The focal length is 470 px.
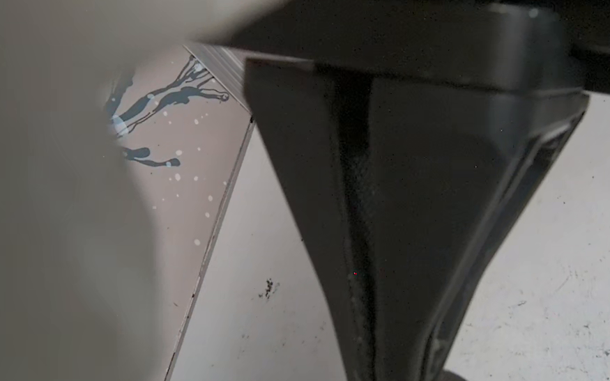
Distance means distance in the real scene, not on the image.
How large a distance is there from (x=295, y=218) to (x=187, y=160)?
76.4cm

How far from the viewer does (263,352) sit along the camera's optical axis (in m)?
0.609

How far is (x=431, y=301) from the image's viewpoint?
7.9 cm

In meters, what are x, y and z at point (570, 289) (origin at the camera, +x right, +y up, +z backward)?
(0.247, -0.085, -0.414)

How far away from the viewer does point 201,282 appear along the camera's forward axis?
2.559ft

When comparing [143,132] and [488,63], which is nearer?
[488,63]

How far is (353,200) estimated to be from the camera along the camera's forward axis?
0.082 m

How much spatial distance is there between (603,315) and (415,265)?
40.4 cm

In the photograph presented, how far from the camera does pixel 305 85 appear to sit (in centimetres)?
7.5

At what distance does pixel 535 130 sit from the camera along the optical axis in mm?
59

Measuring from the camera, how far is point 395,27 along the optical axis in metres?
0.061

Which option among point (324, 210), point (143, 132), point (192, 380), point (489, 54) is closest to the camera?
point (489, 54)

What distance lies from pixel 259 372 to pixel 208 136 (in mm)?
423

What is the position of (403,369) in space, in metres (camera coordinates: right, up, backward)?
(0.020, -0.032, -0.092)

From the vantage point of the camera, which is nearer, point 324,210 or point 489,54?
point 489,54

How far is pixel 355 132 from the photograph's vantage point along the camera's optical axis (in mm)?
78

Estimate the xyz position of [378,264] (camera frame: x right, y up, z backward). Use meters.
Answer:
(0.013, -0.012, -0.082)

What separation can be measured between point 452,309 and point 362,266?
0.031 metres

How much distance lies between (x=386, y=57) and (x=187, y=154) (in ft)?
2.607

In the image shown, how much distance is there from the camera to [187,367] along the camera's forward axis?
678mm

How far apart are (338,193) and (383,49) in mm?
26

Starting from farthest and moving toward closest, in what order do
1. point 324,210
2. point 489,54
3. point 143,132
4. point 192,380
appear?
1. point 143,132
2. point 192,380
3. point 324,210
4. point 489,54

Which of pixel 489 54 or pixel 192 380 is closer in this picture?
pixel 489 54
